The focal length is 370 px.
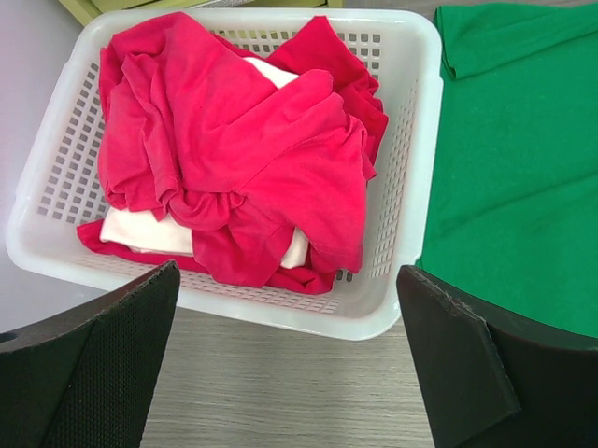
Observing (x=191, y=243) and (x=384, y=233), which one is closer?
(x=384, y=233)

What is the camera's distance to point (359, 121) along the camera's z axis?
1.020ft

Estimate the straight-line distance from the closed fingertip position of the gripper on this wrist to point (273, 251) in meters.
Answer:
0.154

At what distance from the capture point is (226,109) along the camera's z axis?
0.995 ft

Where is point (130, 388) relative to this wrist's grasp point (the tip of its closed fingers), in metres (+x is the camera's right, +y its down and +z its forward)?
(-0.045, 0.028, -0.046)

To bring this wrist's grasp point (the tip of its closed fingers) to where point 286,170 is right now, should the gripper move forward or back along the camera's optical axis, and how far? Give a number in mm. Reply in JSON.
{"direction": "forward", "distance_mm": 132}

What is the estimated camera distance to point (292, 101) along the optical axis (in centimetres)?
28.9

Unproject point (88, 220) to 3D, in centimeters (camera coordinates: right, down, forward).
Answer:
(-22.0, -0.6, 37.9)

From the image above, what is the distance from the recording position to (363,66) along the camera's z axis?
0.332m

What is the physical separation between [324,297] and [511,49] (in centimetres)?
32.4

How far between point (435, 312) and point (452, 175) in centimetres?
28.0

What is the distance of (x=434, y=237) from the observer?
34.5 cm

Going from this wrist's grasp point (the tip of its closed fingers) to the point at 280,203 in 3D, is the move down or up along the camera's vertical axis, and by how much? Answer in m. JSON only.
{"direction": "up", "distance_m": 0.036}

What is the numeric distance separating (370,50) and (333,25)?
0.040 metres

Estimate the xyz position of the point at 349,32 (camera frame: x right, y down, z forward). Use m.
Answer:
(0.043, -0.167, 0.314)

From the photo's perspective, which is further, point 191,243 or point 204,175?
point 191,243

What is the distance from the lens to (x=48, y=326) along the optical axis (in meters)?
0.084

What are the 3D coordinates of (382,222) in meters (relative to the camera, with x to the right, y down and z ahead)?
(0.069, -0.003, 0.306)

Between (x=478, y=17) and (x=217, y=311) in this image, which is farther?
(x=478, y=17)

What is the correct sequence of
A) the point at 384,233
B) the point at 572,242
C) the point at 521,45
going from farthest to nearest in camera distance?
1. the point at 521,45
2. the point at 572,242
3. the point at 384,233

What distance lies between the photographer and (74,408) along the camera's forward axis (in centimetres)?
7.7

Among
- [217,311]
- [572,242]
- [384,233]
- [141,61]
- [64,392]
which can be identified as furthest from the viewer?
[141,61]

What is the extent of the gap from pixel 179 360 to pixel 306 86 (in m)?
0.286

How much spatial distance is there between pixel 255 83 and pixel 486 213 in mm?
240

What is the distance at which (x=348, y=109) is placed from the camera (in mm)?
327

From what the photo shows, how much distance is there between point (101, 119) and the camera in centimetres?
38.1
